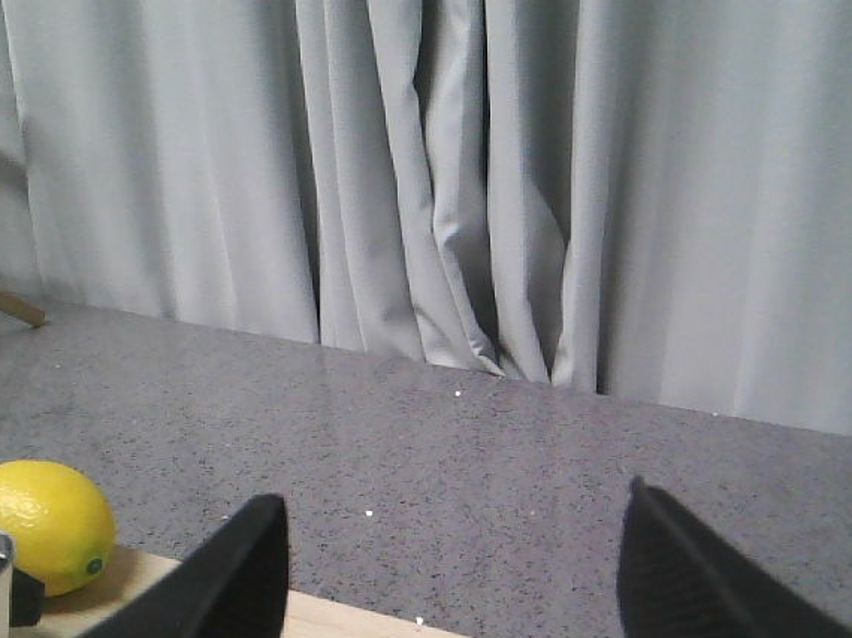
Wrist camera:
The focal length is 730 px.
Relative to the jaws, the side-to-side position of the lemon is 20 centimeters left.
The forward distance from the fingertips along the approach axis to the lemon is 21 centimeters.
